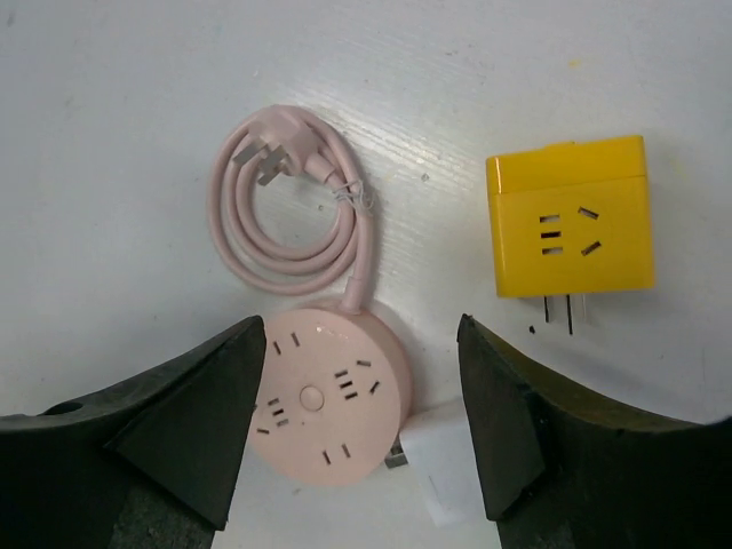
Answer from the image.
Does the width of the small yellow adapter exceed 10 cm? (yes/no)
no

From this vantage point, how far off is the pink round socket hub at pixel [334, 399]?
24.1 cm

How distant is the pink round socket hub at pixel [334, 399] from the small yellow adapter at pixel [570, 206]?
15.1 cm

